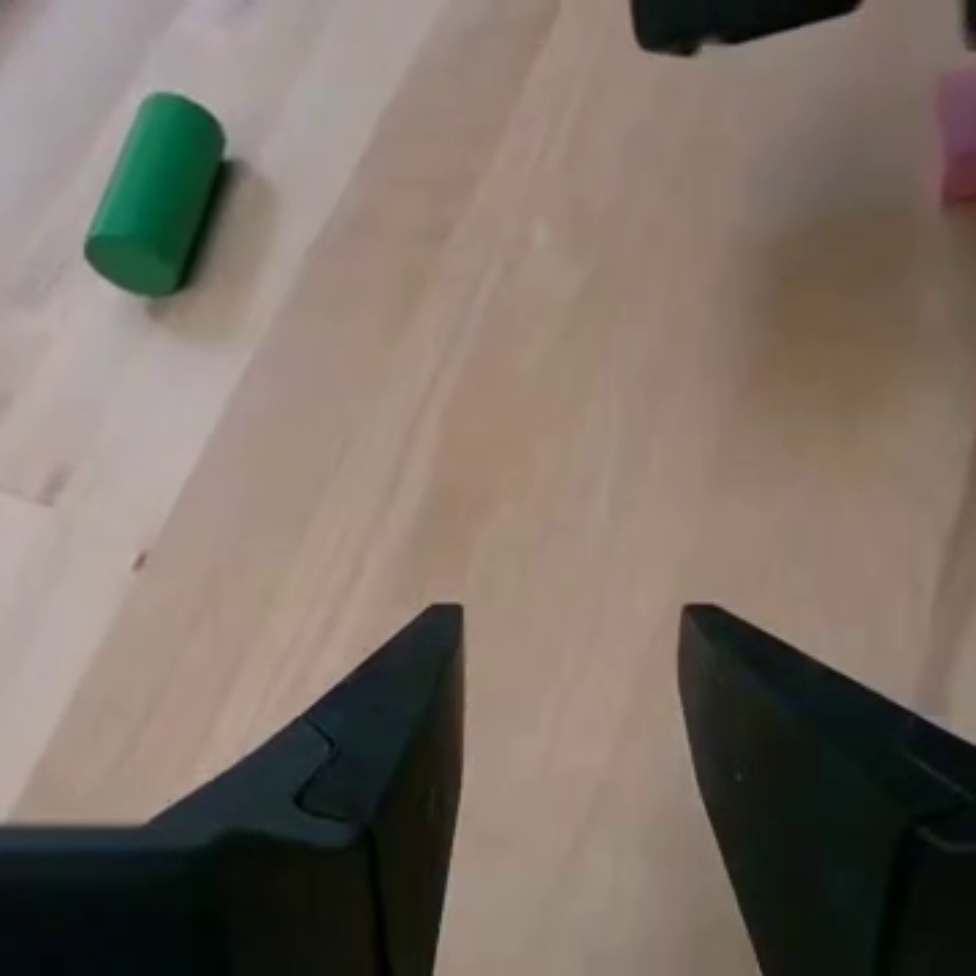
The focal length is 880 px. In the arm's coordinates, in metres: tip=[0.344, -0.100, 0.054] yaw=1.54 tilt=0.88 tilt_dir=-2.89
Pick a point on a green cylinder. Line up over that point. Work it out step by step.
Green cylinder: pixel (158, 193)
Where the gripper would land: (652, 760)
Gap right in the image ≈ -0.139 m
Gap up in the image ≈ 0.182 m
Image right, in the arm's axes = (cos(yaw), sin(yaw)) = (cos(1.54), sin(1.54)) = (0.031, 1.000)
Image up, in the arm's axes = (-sin(yaw), cos(yaw)) = (-1.000, 0.031)
Move = gap right * image right + gap up * image up = -0.139 * (0.031, 1.000) + 0.182 * (-1.000, 0.031) = (-0.186, -0.133) m
Target = tip + move = (0.344, -0.100) + (-0.186, -0.133) = (0.158, -0.233) m
Length of the move = sqrt((-0.186)^2 + (-0.133)^2) = 0.229 m
Lined up to begin with (within 0.02 m)? 0.229 >= 0.02, so no
